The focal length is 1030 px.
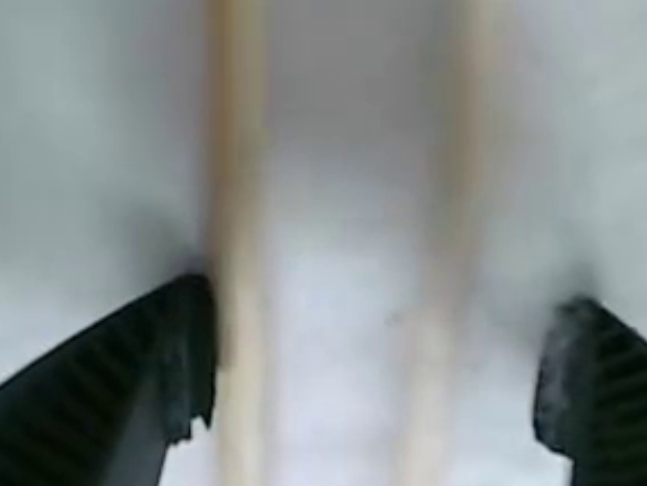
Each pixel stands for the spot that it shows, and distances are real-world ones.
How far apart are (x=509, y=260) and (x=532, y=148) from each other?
1.6cm

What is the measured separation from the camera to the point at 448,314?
0.464ft

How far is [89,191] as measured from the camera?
13.3 cm

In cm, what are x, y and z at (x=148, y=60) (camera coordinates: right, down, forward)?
(-2.1, -2.2, 12.2)

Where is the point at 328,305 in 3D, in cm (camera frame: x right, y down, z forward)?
(0.1, 0.8, 14.1)

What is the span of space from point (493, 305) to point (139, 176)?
0.050 meters

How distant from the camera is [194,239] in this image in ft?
0.450

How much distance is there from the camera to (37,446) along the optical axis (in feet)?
0.321

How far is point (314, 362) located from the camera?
0.146m

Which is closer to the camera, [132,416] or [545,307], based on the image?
[132,416]

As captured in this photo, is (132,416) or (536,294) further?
(536,294)

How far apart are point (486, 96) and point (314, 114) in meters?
0.021

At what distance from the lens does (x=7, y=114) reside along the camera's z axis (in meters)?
0.126

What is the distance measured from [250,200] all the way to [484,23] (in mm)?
37

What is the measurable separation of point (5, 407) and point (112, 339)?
0.016 meters

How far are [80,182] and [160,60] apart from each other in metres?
0.021

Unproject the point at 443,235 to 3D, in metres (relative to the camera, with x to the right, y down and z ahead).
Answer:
(0.015, -0.001, 0.135)

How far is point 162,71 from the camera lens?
0.123m

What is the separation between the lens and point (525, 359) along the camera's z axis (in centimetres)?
14.5

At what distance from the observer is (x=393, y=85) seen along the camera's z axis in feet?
0.404
